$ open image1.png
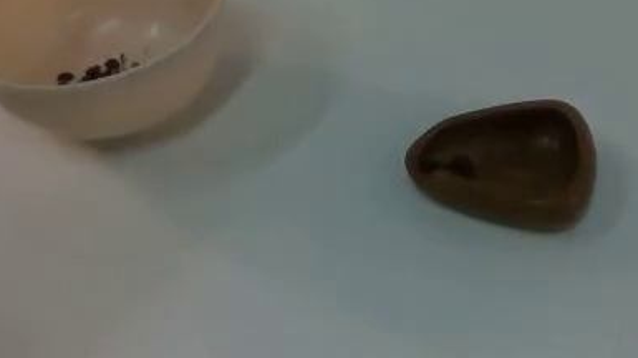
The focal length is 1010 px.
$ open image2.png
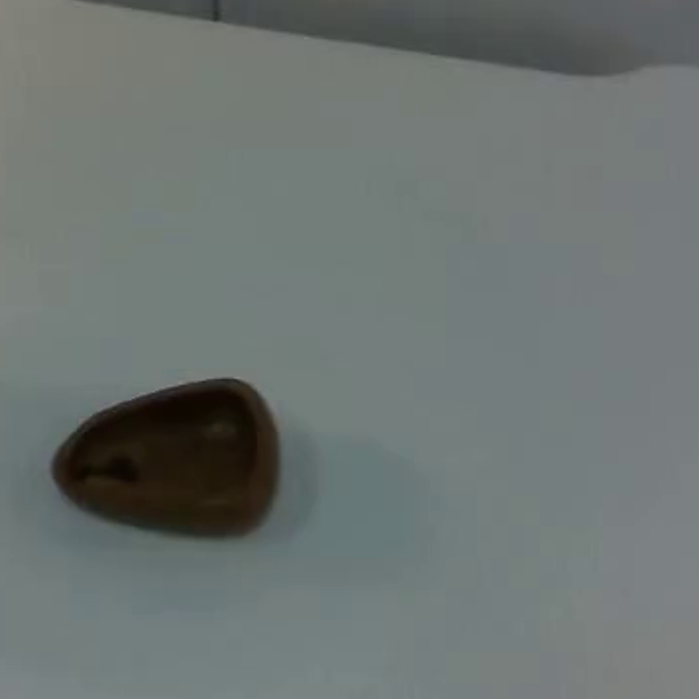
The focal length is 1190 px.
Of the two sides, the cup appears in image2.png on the left.
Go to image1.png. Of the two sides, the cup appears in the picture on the right.
